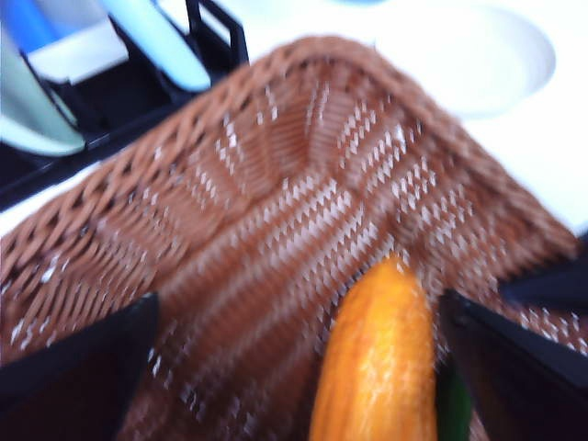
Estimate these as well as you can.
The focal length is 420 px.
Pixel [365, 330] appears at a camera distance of 170 mm.
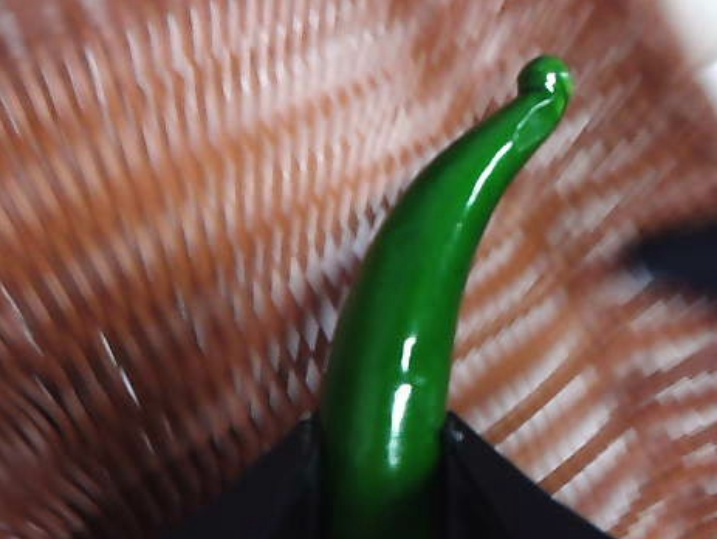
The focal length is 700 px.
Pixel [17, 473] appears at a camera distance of 164 mm.
